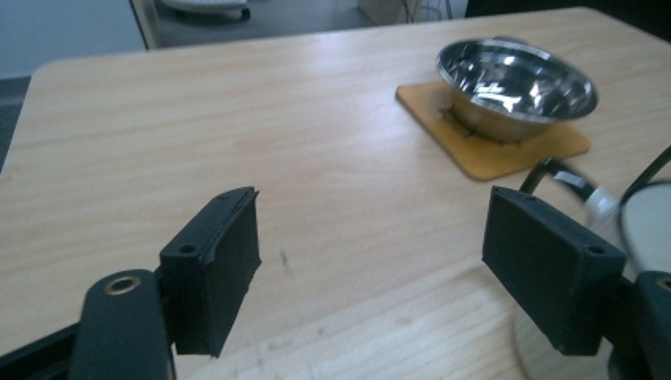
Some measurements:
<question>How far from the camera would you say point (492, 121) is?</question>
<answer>10.9in</answer>
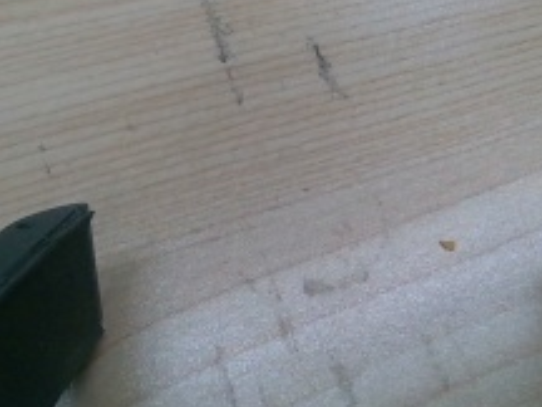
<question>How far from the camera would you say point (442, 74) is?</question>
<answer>4.8in</answer>
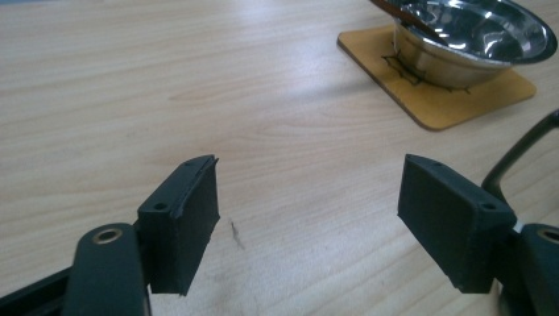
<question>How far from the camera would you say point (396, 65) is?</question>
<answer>10.3in</answer>
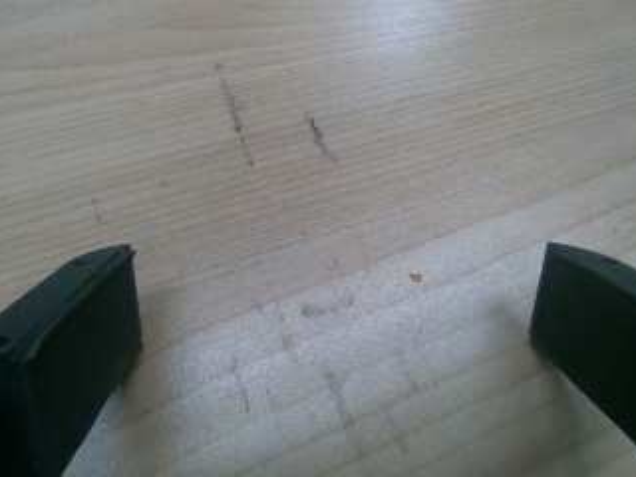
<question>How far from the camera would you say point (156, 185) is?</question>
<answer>4.5in</answer>
